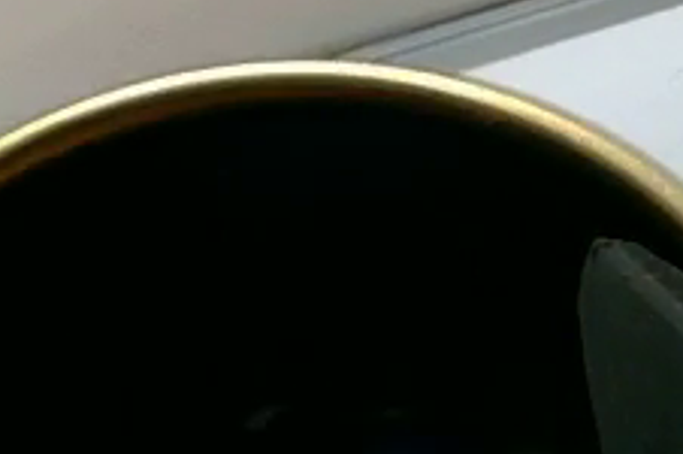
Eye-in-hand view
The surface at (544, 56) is 0.000 metres above the table.
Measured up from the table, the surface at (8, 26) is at 0.072 metres.
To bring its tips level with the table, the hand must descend 0.334 metres.
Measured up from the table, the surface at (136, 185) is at 0.240 metres.
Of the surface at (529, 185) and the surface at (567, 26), the surface at (567, 26) is lower.
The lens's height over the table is 0.453 metres.
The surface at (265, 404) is 0.153 metres above the table.
